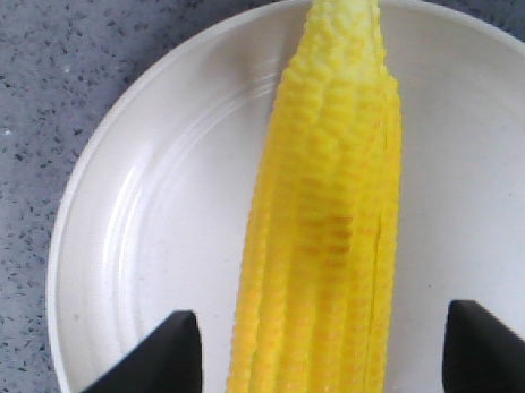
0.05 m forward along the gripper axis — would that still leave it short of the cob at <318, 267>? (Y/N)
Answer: N.
